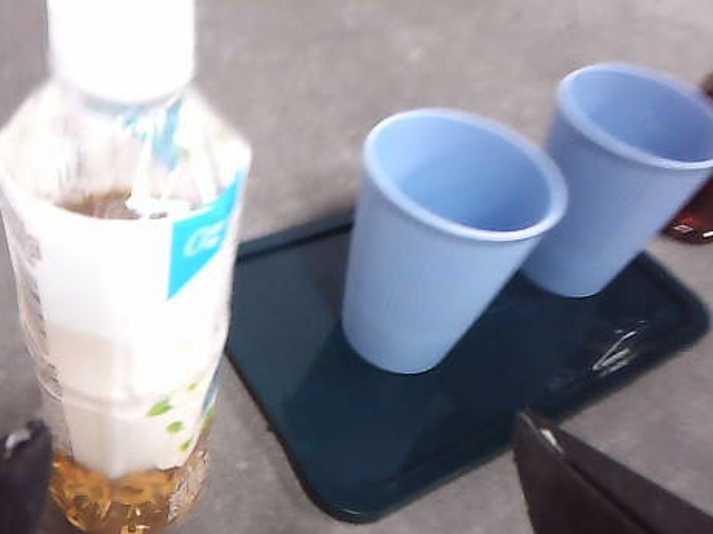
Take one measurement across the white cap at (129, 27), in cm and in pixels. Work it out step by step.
Real size: about 3.0 cm
Edges: (48, 27), (193, 27)
Apparent size = 193 - 48 = 145 px
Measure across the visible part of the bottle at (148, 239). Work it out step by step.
Real size: about 5.8 cm
Edges: (13, 264), (236, 224)
Apparent size = sqrt((236 - 13)^2 + (264 - 224)^2) = 227 px
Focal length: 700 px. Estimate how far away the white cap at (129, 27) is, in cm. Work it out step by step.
Distance = focal length * real size / apparent size = 700 * 3.0 / 145 = 14.5 cm
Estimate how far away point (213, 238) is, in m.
0.172
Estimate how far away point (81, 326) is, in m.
0.180
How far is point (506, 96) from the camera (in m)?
0.551
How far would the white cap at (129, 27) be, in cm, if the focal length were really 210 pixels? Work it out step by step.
Distance = focal length * real size / apparent size = 210 * 3.0 / 145 = 4.3 cm
